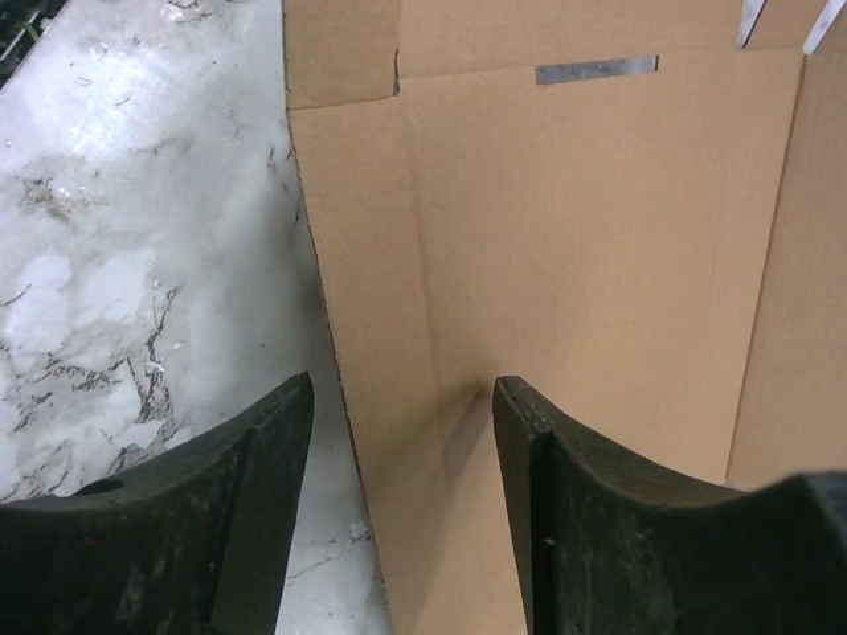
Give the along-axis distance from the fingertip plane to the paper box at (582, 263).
0.036 metres
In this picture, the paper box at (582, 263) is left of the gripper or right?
right
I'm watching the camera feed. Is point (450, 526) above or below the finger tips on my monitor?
below
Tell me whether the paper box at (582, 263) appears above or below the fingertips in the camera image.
above
